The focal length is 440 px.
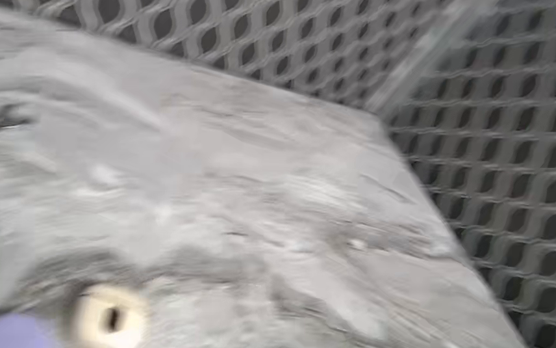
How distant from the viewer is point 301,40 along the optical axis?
30.88 inches

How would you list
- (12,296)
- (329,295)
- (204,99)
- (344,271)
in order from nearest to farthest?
(12,296)
(329,295)
(344,271)
(204,99)

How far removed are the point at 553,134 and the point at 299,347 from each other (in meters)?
0.602

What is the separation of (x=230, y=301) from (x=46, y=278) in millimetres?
169

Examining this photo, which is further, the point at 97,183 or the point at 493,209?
the point at 493,209

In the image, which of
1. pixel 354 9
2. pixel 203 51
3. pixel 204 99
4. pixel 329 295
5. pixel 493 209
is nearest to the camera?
pixel 329 295

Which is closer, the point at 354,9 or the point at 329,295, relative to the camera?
the point at 329,295

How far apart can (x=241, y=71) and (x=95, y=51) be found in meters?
0.283

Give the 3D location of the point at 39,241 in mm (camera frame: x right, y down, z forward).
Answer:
(-198, 51, 362)

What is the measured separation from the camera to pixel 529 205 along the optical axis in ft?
2.590

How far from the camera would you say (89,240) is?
1.275ft

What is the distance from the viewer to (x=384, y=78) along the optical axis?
0.967m

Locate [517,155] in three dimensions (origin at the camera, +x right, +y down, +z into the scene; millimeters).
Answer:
(443, -36, 810)

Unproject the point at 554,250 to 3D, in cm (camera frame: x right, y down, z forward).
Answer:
(46.9, 11.9, 75.4)

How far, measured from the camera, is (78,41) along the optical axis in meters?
0.541

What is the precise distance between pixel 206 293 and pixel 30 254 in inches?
6.20

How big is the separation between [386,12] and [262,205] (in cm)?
47.8

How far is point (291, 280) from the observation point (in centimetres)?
50.7

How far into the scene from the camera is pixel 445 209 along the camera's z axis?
91.1 centimetres

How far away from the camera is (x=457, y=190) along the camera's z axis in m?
0.892

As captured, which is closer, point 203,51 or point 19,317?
point 19,317

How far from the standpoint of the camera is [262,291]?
1.549 feet

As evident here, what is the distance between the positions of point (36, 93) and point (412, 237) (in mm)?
584
